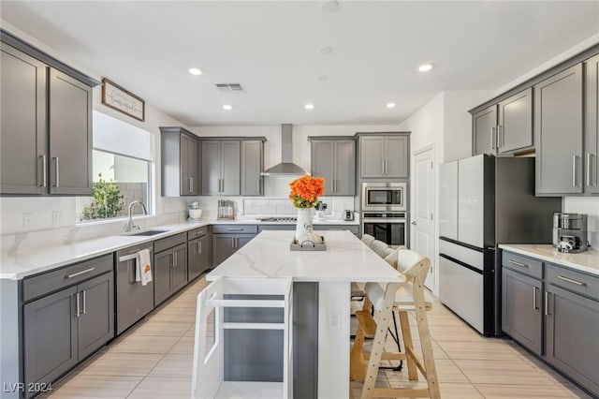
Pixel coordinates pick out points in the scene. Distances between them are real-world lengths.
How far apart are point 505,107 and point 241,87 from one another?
2935mm

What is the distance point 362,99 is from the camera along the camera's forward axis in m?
4.04

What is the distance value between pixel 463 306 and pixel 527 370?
0.81m

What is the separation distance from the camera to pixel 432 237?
13.1 feet

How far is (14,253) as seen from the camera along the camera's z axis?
2205 mm

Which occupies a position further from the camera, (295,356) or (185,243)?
(185,243)

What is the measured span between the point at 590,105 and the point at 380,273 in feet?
6.83

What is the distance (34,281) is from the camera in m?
1.78

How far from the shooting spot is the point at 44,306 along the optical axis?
1.86 metres

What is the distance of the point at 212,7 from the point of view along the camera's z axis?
2.05 metres

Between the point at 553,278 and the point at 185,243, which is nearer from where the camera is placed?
the point at 553,278

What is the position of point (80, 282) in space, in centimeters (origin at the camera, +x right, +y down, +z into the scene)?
(-163, 62, 216)

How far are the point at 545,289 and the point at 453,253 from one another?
3.43 ft

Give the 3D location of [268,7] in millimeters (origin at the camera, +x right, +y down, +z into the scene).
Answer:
(-220, -1347, 2035)

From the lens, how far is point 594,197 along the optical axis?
2.37m

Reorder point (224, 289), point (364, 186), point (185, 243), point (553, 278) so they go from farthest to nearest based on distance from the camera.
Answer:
point (364, 186)
point (185, 243)
point (553, 278)
point (224, 289)

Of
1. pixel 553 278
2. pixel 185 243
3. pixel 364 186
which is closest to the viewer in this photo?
pixel 553 278

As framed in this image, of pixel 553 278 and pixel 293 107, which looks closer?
pixel 553 278

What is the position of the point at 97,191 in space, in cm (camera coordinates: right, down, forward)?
(-231, -9, 333)

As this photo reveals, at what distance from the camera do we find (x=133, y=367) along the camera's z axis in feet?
7.50

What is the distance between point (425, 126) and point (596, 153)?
2291 mm

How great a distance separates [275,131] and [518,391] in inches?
191

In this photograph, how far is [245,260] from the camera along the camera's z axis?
6.64 feet
